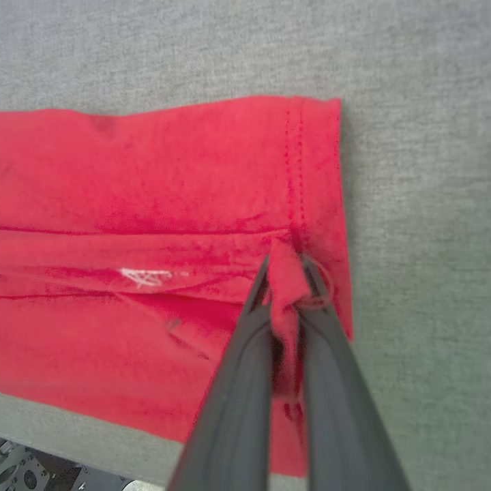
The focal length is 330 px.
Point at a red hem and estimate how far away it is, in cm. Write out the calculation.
Position in the image: (320, 170)
Endpoints: (302, 220), (345, 218)
Apparent span = sqrt((345 - 302)**2 + (220 - 218)**2) = 43 px
True span ~ 1.4 cm
Distance from the camera = focal length * true span / apparent span = 330 * 1.4 / 43 = 10.7 cm
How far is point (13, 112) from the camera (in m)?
0.154
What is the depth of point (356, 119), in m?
0.110
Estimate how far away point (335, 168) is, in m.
0.109
